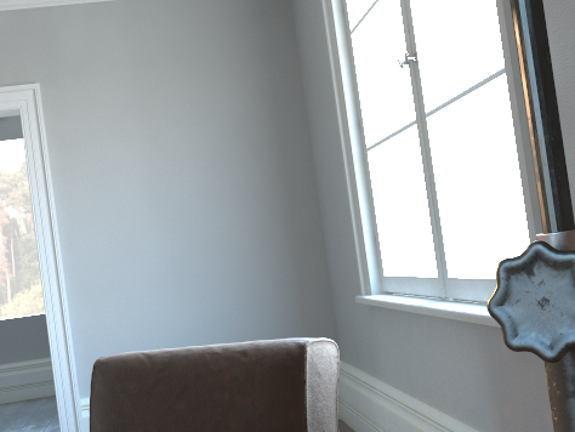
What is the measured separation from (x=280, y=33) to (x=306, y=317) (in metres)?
1.73

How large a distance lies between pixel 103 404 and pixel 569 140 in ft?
5.23

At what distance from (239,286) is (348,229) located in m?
1.12

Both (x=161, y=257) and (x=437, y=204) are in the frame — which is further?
(x=161, y=257)

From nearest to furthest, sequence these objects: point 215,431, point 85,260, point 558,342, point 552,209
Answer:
1. point 558,342
2. point 552,209
3. point 215,431
4. point 85,260

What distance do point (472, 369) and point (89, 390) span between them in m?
3.30

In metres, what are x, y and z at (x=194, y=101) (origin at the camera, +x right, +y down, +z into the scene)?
(-0.55, -0.69, 6.47)

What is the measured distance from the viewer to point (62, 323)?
6.30 metres

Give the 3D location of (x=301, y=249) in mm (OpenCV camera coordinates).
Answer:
(86, 201, 6504)

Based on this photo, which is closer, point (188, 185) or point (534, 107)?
point (534, 107)

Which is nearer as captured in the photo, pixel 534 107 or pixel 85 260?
pixel 534 107

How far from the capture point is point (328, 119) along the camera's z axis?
5.76 m

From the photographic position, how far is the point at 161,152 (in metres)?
6.43

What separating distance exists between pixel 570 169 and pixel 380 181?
2.64 meters

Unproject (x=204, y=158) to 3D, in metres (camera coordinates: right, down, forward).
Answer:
(-0.49, -0.34, 6.46)

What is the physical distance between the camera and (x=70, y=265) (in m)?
6.34

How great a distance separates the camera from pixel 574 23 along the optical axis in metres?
2.38

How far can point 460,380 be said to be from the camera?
3.75 meters

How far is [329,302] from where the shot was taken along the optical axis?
256 inches

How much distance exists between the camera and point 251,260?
6.46 m

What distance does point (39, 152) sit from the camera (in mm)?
6333

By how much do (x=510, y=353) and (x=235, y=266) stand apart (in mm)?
3444

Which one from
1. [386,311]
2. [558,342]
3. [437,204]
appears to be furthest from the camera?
[386,311]
